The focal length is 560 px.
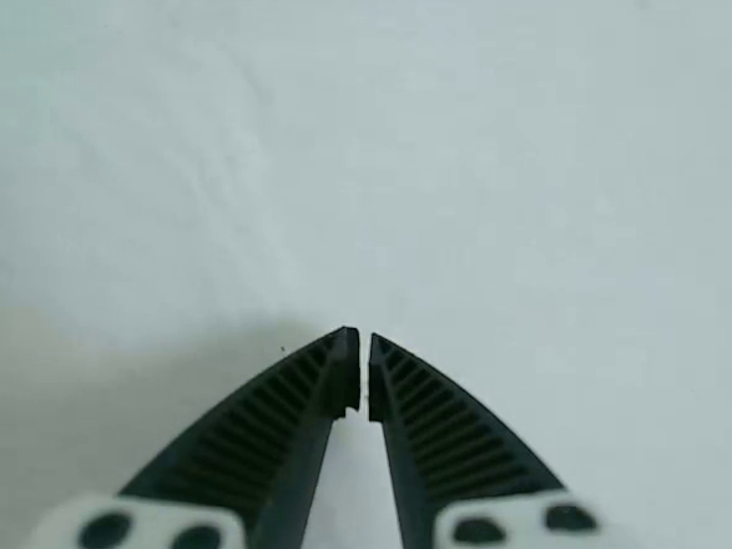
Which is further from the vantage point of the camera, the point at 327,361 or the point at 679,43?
the point at 679,43

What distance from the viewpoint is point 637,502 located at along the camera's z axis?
145 mm

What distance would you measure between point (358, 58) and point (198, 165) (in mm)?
51

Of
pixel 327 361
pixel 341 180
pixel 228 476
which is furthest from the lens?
pixel 341 180

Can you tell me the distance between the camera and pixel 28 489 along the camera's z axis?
0.429ft

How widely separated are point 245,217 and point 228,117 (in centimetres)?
2.6

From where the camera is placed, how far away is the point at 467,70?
0.15 m

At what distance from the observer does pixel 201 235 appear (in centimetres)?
14.1

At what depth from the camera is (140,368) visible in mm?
136

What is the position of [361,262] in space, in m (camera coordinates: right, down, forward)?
(-0.001, -0.003, 0.145)

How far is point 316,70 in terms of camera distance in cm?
14.9

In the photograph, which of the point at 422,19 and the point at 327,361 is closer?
the point at 327,361

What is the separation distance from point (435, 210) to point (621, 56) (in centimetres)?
7.3

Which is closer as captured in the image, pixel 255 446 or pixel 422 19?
pixel 255 446

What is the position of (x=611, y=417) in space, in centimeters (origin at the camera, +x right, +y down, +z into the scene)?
(6.5, 3.8, 14.7)

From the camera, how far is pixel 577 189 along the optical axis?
15.4 cm

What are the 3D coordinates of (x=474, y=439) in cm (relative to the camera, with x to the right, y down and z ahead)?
(1.8, 2.7, 9.3)

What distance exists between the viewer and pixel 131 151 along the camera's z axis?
0.465 feet

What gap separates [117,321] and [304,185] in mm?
56

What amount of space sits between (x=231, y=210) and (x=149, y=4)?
57mm

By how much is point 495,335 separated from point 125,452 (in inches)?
3.70

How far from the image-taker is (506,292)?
14.8cm

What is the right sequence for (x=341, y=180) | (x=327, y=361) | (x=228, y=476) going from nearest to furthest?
(x=228, y=476), (x=327, y=361), (x=341, y=180)
